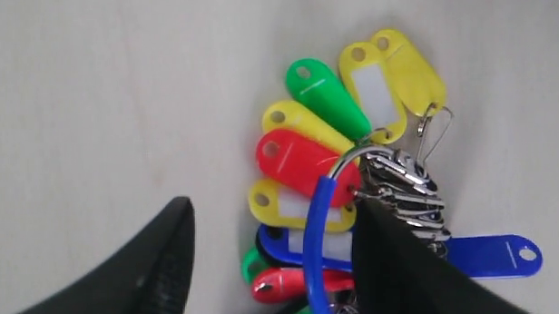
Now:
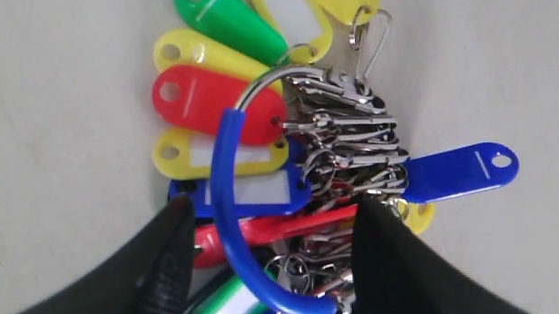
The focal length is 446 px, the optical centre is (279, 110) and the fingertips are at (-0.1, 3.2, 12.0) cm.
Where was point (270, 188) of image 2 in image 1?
[339, 246]
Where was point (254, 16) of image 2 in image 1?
[347, 98]
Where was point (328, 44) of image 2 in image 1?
[402, 130]
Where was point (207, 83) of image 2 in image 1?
[301, 147]
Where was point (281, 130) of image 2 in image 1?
[353, 197]
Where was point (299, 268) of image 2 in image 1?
out of view
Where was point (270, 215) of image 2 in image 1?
[337, 269]
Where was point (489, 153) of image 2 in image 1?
[518, 245]
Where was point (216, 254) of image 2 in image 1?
[282, 293]
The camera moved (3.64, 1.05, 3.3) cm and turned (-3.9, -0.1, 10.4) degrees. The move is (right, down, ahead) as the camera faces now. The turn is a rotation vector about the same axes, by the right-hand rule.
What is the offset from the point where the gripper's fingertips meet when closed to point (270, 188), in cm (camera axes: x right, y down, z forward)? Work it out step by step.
Match in image 1: (339, 246)
Lens distortion: small
Corrected for the turn = (339, 246) rotated by (3.9, 0.1, -10.4) degrees = (359, 201)
Disparity in x = 359 - 270 = 89 px
Pixels from centre = 359 - 279 = 80 px
Depth = (focal length · move right - pixels from centre · move ahead) / disparity = (446 · 3.64 - 80 · 3.3) / 89 = (1623.44 - 264) / 89 = 1359.44 / 89 = 15.3 cm
Right of the camera = (x - centre x) · depth / focal length = (270 - 279) · 15.3 / 446 = -0.3 cm
Down from the camera = (y - centre y) · depth / focal length = (188 - 110) · 15.3 / 446 = 2.7 cm
From the fingertips = (right, down, depth) - fingertips = (-0.3, 2.7, 15.3) - (-0.1, 3.2, 12.0) = (-0.2, -0.5, 3.3) cm
Would closing now pinch that exact spot? no
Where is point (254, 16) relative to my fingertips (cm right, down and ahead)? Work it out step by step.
Match in image 1: (347, 98)
Lens distortion: small
Corrected for the turn = (347, 98) rotated by (3.9, 0.1, -10.4) degrees = (342, 55)
Disparity in x = 342 - 254 = 88 px
Pixels from centre = 342 - 279 = 63 px
Depth = (focal length · move right - pixels from centre · move ahead) / disparity = (446 · 3.64 - 63 · 3.3) / 88 = (1623.44 - 207.9) / 88 = 1415.54 / 88 = 16.1 cm
Right of the camera = (x - centre x) · depth / focal length = (254 - 279) · 16.1 / 446 = -0.9 cm
Down from the camera = (y - centre y) · depth / focal length = (16 - 110) · 16.1 / 446 = -3.4 cm
From the fingertips = (right, down, depth) - fingertips = (-0.9, -3.4, 16.1) - (-0.1, 3.2, 12.0) = (-0.8, -6.6, 4.1) cm
Would closing now pinch that exact spot? no
